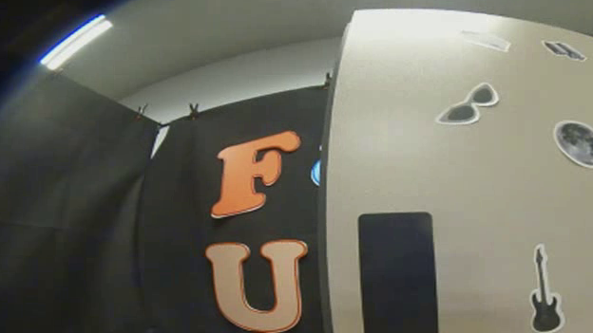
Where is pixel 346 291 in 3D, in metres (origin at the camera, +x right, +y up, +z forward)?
(0.023, -0.072, 0.140)

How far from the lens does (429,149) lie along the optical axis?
0.165m

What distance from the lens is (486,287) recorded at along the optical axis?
11.7 cm

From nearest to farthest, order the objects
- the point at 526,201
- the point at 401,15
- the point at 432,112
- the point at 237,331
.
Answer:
the point at 526,201 → the point at 432,112 → the point at 401,15 → the point at 237,331

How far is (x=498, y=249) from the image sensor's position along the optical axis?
0.406 feet

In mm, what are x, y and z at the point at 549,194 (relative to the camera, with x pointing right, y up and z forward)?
(140, -9, 127)

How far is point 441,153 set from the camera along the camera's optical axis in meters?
0.162

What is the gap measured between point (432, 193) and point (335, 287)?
0.079 metres

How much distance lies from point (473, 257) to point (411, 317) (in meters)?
0.058

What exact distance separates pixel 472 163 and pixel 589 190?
0.260 feet

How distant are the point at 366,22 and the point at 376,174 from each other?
197 mm

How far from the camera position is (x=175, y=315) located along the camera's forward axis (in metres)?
0.472

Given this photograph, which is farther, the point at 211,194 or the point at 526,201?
the point at 211,194

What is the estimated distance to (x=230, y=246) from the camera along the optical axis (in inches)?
20.70

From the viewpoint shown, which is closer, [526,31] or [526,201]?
[526,201]

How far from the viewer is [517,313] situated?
104 mm

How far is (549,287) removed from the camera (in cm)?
10.3

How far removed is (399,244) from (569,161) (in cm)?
13.2

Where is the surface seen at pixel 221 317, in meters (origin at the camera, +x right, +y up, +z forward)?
(-0.151, -0.279, 0.465)

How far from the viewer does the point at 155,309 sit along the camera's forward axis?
0.480 m

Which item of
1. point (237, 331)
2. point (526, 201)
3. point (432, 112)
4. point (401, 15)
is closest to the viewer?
point (526, 201)

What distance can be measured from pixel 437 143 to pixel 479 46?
0.422 feet
